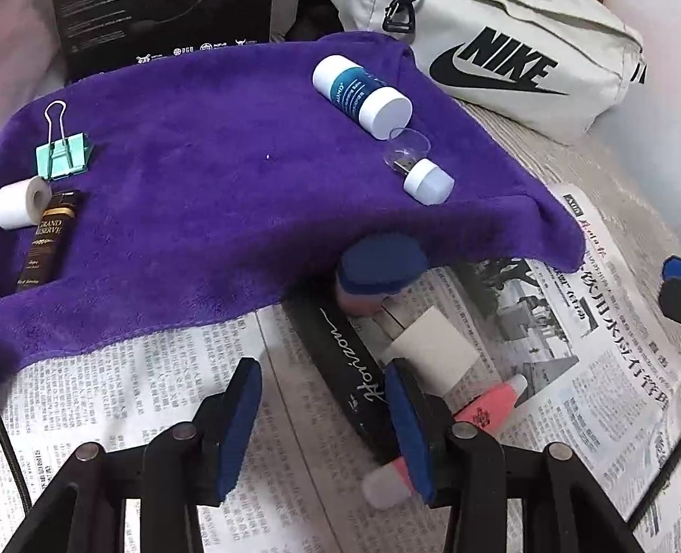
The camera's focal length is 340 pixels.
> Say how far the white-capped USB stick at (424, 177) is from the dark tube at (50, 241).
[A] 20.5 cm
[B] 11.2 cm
A
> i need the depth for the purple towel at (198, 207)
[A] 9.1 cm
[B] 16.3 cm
B
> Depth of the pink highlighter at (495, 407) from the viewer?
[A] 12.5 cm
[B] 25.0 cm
A
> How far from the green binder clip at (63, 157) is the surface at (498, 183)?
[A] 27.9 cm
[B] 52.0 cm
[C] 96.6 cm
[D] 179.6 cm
A
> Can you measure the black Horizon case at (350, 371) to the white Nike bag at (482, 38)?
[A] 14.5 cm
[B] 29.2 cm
B
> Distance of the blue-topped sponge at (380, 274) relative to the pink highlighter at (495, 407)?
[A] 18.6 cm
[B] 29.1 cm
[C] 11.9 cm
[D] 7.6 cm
D
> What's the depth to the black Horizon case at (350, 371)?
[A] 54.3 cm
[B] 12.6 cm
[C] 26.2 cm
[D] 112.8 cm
B
